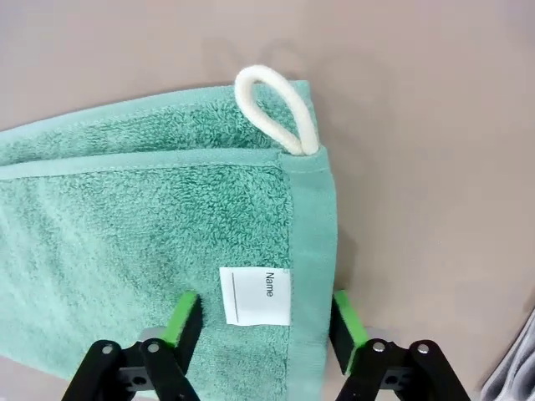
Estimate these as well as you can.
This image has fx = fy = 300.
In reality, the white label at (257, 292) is 0.030 meters wide.
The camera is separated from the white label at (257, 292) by 0.131 meters.
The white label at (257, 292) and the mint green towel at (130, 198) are 0.069 meters apart.
